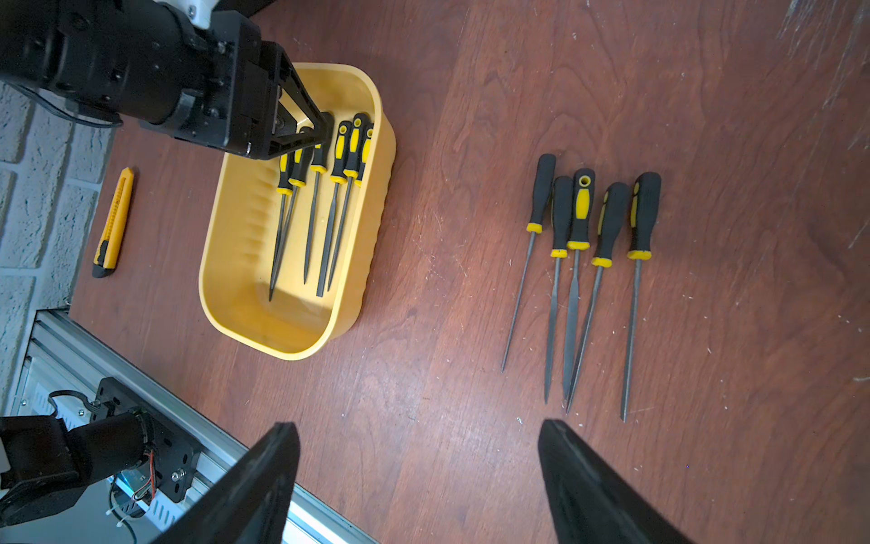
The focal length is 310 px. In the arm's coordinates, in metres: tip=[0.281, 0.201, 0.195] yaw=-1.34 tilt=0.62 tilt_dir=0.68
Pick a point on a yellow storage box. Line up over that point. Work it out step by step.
Yellow storage box: at (292, 350)
Spot straight below the gripper: (485, 348)
Gap right in the image ≈ -0.157 m
Gap up in the image ≈ -0.001 m
Image right, in the arm's axes = (cos(yaw), sin(yaw)) = (cos(-1.34), sin(-1.34)) = (0.229, -0.973)
Image up, in the arm's axes = (-sin(yaw), cos(yaw)) = (0.973, 0.229)
Move = gap right × image right + gap up × image up = -0.157 × (0.229, -0.973) + (-0.001) × (0.973, 0.229) = (-0.037, 0.153) m
New position = tip + move = (0.281, 0.201) + (-0.037, 0.153) = (0.244, 0.354) m
Distance to move = √((-0.037)² + 0.153²) = 0.157 m
Lined up before the move (within 0.02 m)? 0.157 ≥ 0.02, so no
